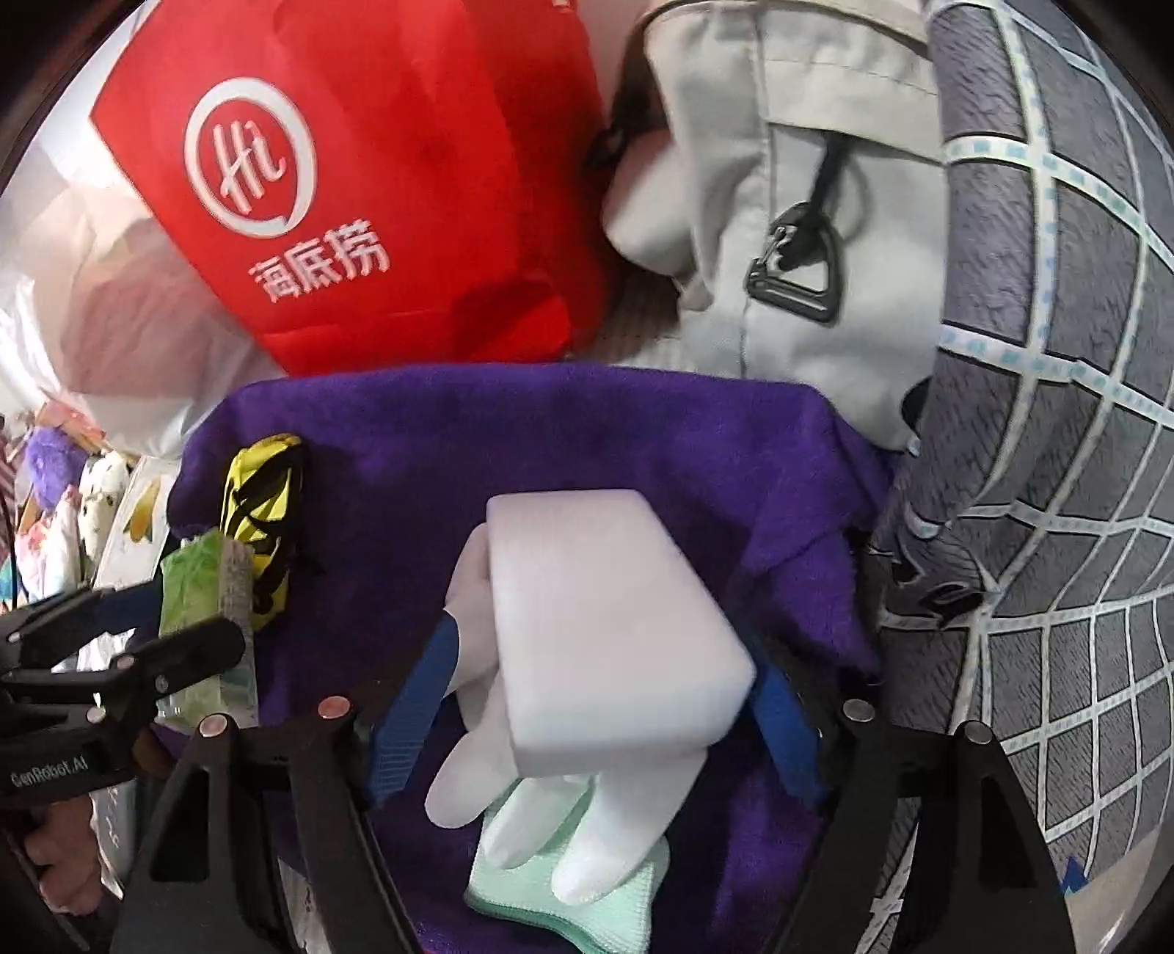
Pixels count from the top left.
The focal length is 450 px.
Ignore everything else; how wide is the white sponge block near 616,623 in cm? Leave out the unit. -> 5.0
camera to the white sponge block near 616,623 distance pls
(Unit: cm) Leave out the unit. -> 9.5
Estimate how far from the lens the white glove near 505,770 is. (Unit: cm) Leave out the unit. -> 10.8
